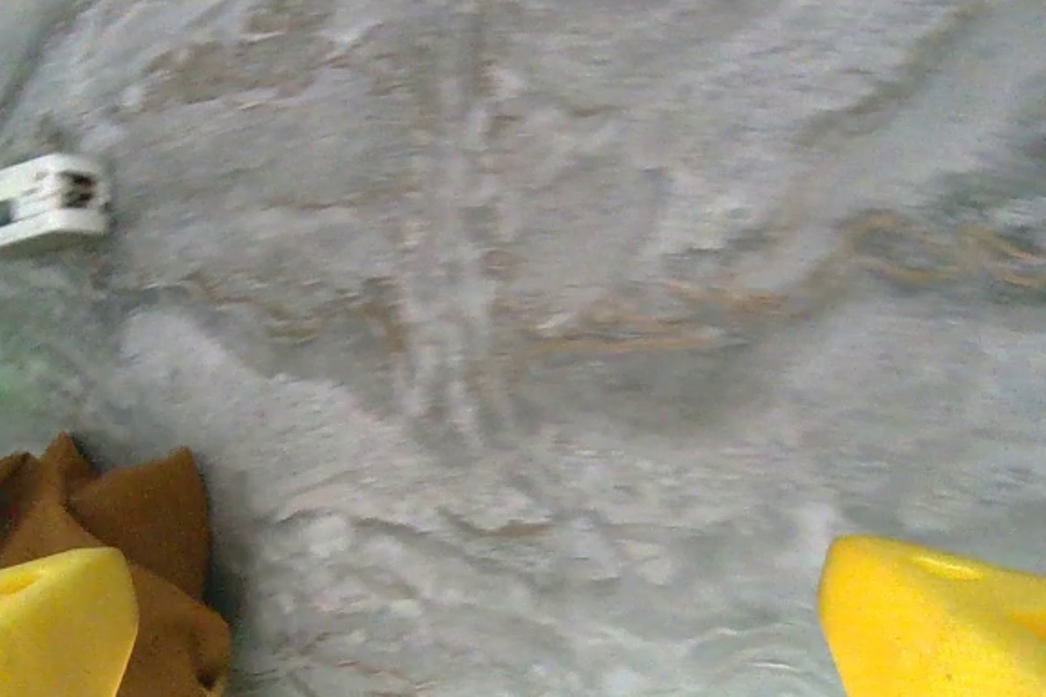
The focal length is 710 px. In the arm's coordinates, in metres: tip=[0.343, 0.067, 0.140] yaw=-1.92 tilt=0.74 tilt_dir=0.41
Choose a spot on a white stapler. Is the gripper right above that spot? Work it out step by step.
White stapler: pixel (42, 205)
Going straight down, the gripper lands at: (708, 462)
Offset right in the image ≈ -0.285 m
Offset up in the image ≈ 0.105 m
Image right, in the arm's axes = (cos(yaw), sin(yaw)) = (cos(-1.92), sin(-1.92)) = (-0.342, -0.940)
Image up, in the arm's axes = (-sin(yaw), cos(yaw)) = (0.940, -0.342)
Move = offset right × image right + offset up × image up = -0.285 × (-0.342, -0.940) + 0.105 × (0.940, -0.342) = (0.196, 0.232) m
New position = tip + move = (0.343, 0.067) + (0.196, 0.232) = (0.539, 0.299) m
Distance to move = √(0.196² + 0.232²) = 0.304 m
Lined up (within 0.02 m)? 0.304 ≥ 0.02, so no
